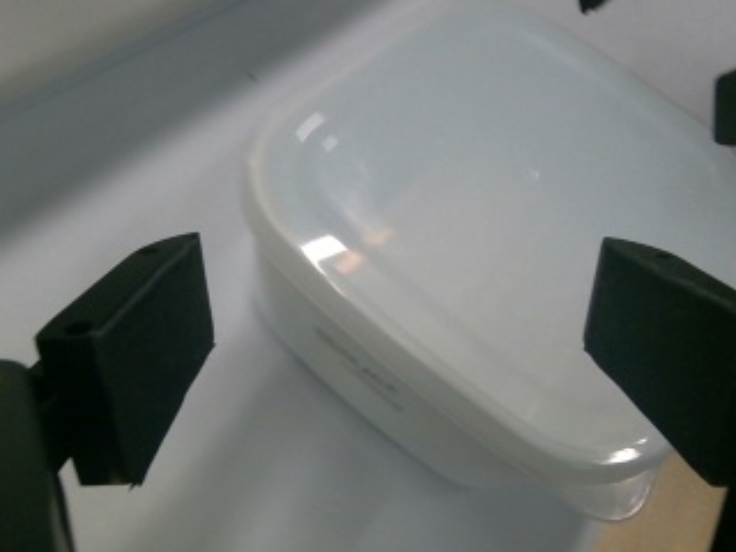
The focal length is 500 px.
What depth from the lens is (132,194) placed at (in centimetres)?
17.5

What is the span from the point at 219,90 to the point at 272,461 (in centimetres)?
14.8

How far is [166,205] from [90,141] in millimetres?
39

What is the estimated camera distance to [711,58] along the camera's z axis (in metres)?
0.301

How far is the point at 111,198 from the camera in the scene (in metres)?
0.172

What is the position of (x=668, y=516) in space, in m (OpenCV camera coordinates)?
(0.097, 0.078, 0.160)

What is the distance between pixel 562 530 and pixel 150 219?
0.166m

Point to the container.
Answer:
[500, 208]

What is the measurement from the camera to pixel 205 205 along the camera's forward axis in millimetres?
179

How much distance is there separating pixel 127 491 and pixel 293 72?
0.174 metres

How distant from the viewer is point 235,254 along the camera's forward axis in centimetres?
17.2

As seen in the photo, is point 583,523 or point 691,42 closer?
point 583,523

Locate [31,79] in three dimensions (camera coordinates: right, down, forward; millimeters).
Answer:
(-117, -68, 171)

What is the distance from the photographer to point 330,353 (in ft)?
0.502

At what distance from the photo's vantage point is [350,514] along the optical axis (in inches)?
5.53

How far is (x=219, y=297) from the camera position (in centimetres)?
16.3

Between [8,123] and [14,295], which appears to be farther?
[8,123]

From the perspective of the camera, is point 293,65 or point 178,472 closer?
point 178,472
